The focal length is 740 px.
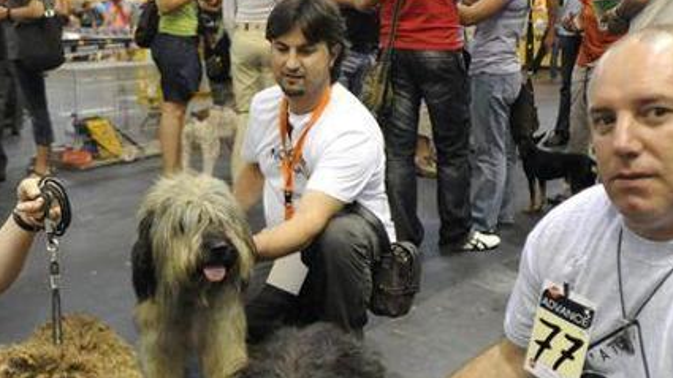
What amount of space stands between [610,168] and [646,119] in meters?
0.10

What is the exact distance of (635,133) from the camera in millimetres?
1380

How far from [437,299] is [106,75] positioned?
5357 millimetres

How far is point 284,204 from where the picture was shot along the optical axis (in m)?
2.86

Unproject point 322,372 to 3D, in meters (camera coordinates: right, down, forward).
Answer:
(-0.04, 0.43, 1.70)

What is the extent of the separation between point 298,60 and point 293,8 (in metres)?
0.18

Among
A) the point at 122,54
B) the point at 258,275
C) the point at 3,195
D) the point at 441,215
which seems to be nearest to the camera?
the point at 258,275

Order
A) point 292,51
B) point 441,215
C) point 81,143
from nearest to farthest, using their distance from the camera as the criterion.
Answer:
point 292,51 < point 441,215 < point 81,143

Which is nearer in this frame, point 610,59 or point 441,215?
point 610,59

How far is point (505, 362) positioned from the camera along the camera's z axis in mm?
1786

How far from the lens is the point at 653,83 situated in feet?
4.51

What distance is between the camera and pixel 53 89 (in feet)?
30.8

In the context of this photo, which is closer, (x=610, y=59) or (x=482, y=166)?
(x=610, y=59)

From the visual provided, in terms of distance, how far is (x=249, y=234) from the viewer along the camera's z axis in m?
2.56

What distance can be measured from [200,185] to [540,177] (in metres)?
3.23

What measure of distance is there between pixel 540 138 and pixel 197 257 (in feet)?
12.3

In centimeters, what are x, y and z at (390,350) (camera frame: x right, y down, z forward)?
(24, 75, 345)

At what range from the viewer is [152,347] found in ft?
8.55

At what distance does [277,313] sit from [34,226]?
1.23 meters

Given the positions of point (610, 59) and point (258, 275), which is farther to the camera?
point (258, 275)

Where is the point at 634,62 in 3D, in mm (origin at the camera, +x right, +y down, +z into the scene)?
(510, -217, 1399)

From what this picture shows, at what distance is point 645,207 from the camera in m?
1.42

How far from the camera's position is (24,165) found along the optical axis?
6884mm
